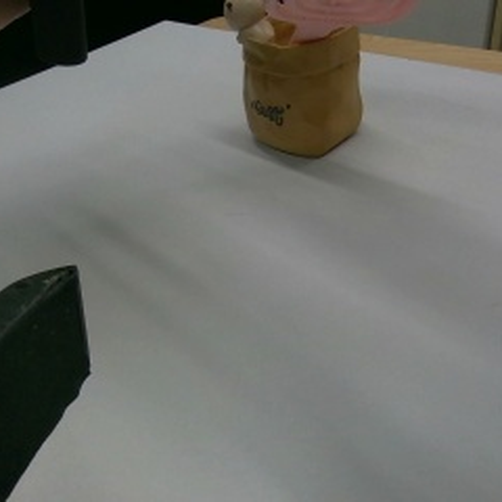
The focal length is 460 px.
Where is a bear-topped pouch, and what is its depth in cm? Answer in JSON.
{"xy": [304, 107], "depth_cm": 28.8}
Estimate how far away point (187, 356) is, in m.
0.205
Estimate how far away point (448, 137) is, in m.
0.307
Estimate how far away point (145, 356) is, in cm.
21.0
